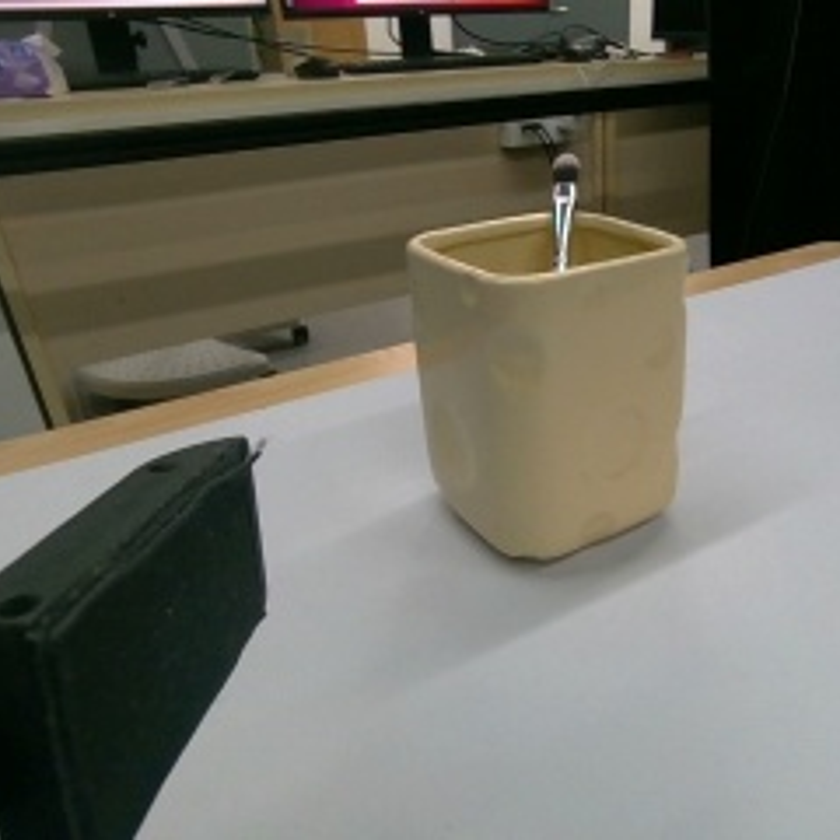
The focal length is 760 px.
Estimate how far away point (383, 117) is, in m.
1.109
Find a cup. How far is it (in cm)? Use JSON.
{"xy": [551, 344], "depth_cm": 23.4}
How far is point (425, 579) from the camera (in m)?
0.273
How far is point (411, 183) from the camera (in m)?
1.488
